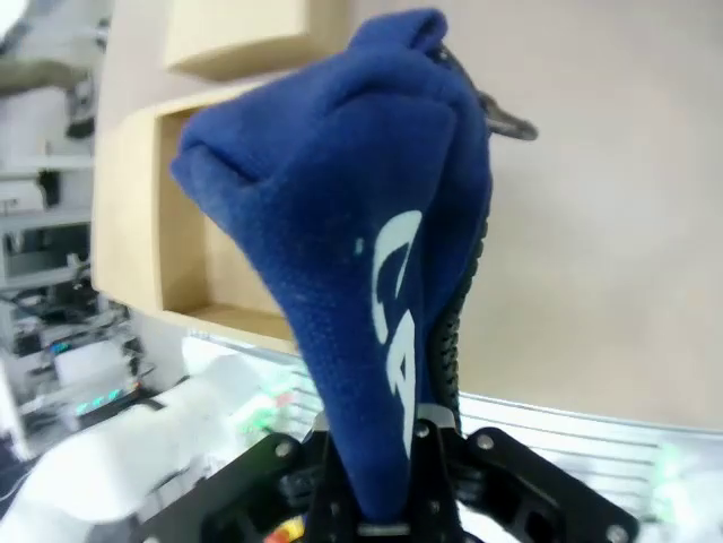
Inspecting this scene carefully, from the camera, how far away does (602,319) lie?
0.323m

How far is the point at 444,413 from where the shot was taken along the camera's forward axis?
0.119 m

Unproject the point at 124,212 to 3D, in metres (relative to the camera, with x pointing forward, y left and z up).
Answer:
(0.435, 0.291, 0.082)

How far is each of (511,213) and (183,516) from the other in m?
0.335

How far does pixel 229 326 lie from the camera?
0.381 m

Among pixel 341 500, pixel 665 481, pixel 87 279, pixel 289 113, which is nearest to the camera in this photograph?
pixel 289 113

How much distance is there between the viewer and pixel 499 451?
0.097 m

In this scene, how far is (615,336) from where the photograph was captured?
320mm

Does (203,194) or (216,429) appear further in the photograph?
(216,429)

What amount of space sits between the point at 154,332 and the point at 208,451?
162.8 cm

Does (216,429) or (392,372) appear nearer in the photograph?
(392,372)

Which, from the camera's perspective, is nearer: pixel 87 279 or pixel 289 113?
pixel 289 113

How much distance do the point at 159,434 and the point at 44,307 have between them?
1.898 metres

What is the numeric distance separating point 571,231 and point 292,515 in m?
0.320

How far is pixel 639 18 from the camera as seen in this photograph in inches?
10.10

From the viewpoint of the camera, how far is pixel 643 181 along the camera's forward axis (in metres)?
0.289

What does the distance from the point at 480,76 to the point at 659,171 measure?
0.603 feet

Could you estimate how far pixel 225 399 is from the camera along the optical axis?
23.30 inches

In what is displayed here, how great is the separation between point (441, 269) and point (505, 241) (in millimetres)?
261

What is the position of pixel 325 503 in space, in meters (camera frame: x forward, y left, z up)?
(0.085, 0.008, -0.052)

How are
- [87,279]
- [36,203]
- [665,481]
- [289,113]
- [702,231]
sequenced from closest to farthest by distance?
[289,113] → [702,231] → [665,481] → [87,279] → [36,203]

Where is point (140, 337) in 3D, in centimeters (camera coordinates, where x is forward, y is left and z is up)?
(200.3, 122.6, -32.5)

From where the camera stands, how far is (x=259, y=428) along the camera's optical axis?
24.73 inches
